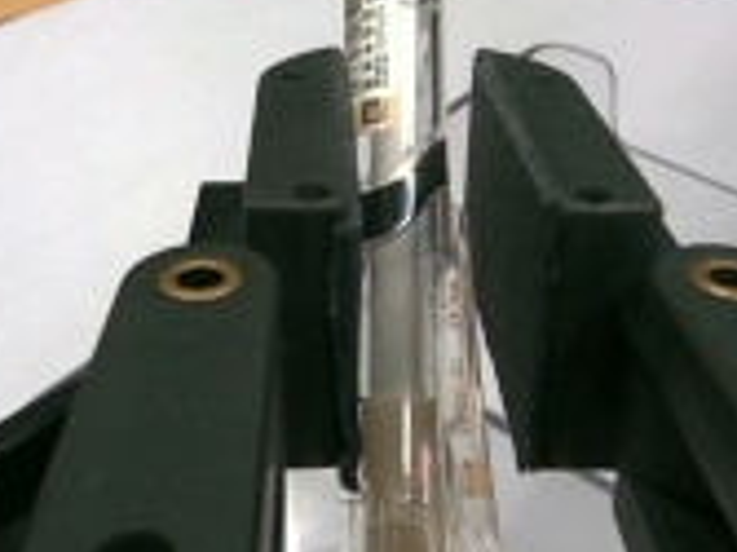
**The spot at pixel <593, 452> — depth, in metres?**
~0.092 m

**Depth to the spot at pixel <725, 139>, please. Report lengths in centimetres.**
~35.4 cm

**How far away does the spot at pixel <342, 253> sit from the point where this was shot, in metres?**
~0.082 m

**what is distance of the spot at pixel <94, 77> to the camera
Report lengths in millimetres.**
~350 mm

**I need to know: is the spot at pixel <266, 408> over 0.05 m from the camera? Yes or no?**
yes

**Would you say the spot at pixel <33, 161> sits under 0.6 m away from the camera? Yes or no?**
yes

